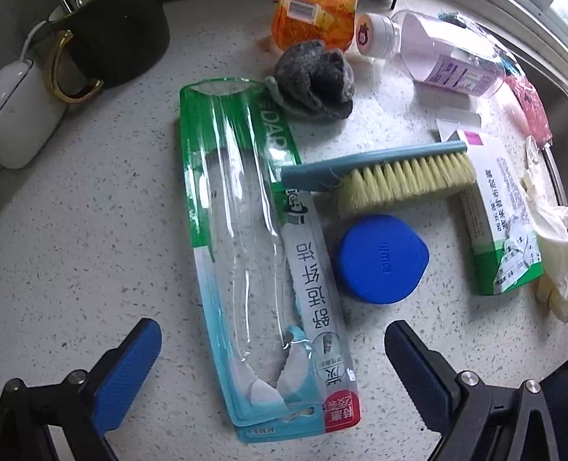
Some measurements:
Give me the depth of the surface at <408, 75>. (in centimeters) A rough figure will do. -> Approximately 20 cm.
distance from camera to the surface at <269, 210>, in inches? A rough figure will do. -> Approximately 6 in.
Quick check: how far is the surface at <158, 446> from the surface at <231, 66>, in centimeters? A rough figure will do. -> Approximately 29 cm.
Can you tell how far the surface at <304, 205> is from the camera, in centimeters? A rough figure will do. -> Approximately 16 cm.
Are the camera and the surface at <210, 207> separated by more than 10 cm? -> Yes.
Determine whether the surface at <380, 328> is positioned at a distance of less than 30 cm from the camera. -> Yes.
